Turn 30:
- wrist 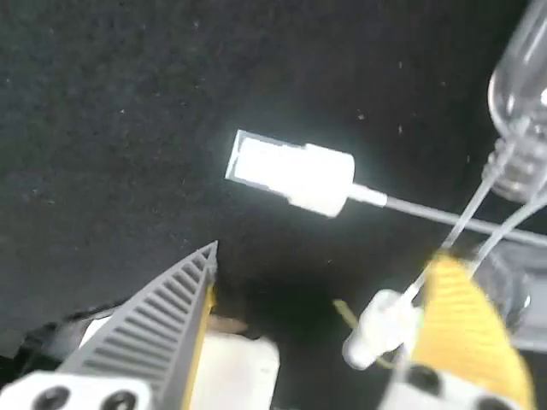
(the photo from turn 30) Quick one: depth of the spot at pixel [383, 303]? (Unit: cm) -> 18.4
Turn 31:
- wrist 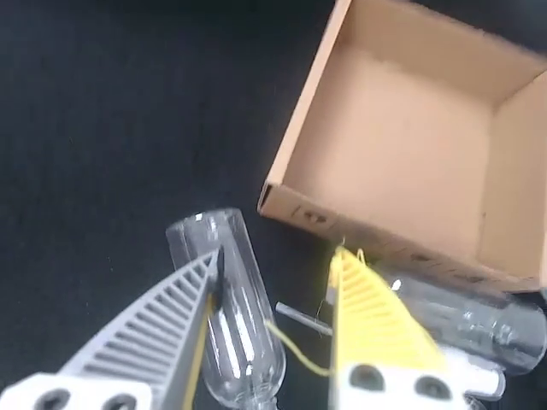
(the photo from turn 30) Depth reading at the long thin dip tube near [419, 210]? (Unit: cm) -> 16.1
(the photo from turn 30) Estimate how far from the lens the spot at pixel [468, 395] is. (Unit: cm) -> 7.3
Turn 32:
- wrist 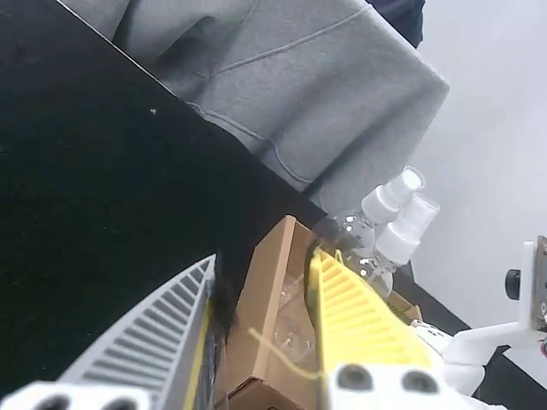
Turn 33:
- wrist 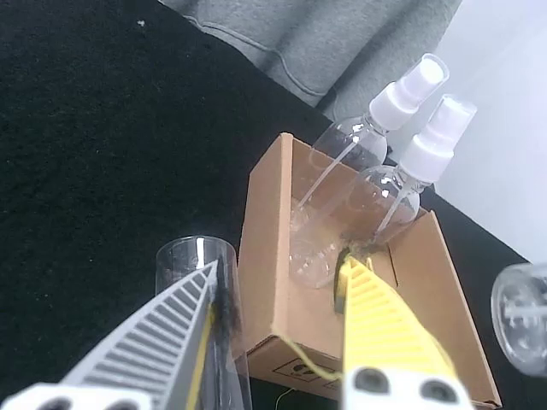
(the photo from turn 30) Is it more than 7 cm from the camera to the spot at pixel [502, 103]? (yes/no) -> Yes.
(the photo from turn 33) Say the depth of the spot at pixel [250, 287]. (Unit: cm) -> 21.4
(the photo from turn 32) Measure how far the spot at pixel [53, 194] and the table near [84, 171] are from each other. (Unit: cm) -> 3.5
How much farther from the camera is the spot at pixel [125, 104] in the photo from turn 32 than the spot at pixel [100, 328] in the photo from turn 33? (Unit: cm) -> 17.8
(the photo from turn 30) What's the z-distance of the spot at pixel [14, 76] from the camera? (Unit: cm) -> 13.1
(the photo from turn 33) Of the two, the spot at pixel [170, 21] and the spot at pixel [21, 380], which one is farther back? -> spot at pixel [170, 21]
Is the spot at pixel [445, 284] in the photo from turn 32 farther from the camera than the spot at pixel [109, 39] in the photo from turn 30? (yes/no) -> Yes.
